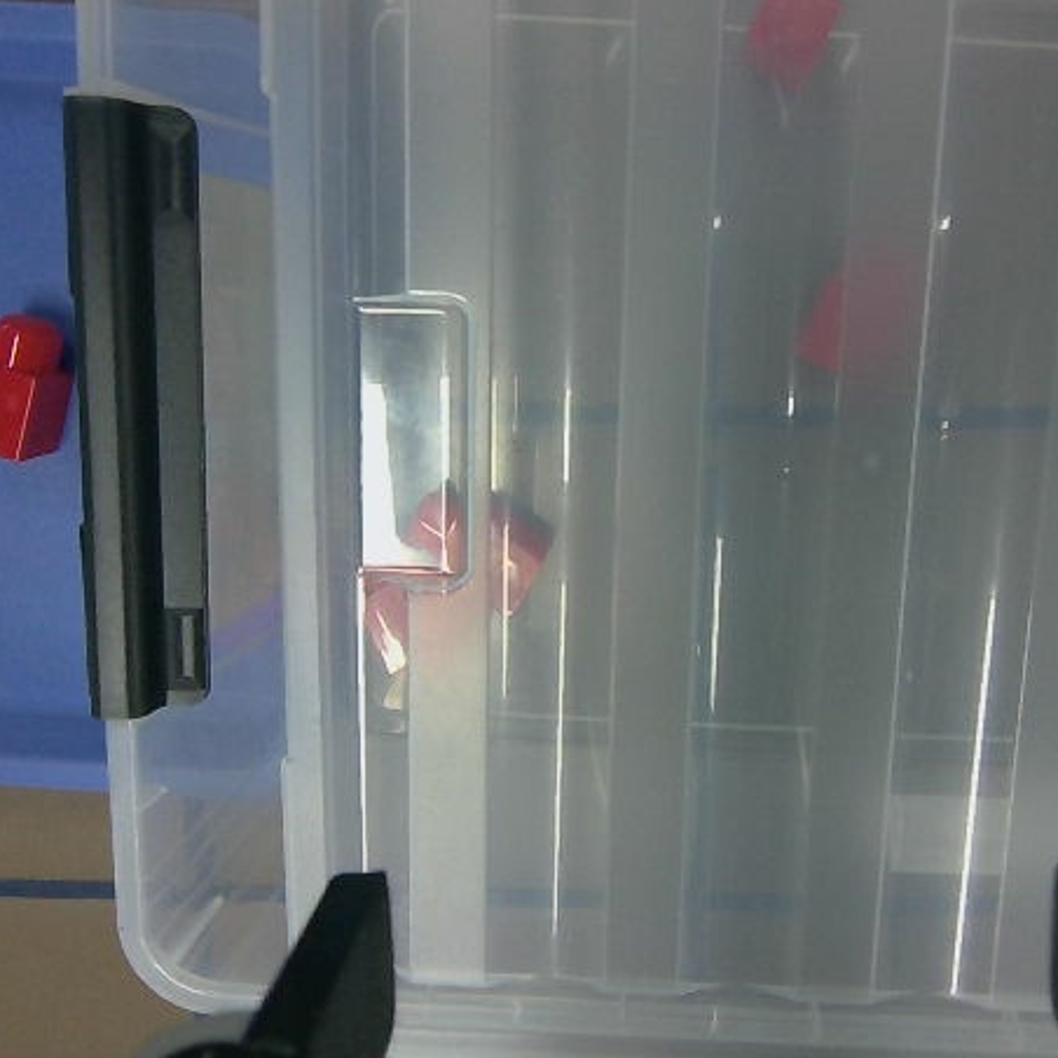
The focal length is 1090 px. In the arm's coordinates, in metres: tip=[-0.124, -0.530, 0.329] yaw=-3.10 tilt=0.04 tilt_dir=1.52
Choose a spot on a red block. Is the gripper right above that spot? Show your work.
Red block: at (12, 389)
Where the gripper would land: (666, 521)
Error right in the image ≈ -0.276 m
Error up in the image ≈ 0.065 m
Image right, in the arm's axes = (cos(yaw), sin(yaw)) = (cos(-3.10), sin(-3.10)) = (-0.999, -0.042)
Image up, in the arm's axes = (-sin(yaw), cos(yaw)) = (0.042, -0.999)
Move = error right × image right + error up × image up = -0.276 × (-0.999, -0.042) + 0.065 × (0.042, -0.999) = (0.278, -0.053) m
Goal = tip + move = (-0.124, -0.530) + (0.278, -0.053) = (0.154, -0.583) m
Length of the move = √(0.278² + (-0.053)²) = 0.283 m
Lined up (within 0.02 m)? 0.283 ≥ 0.02, so no
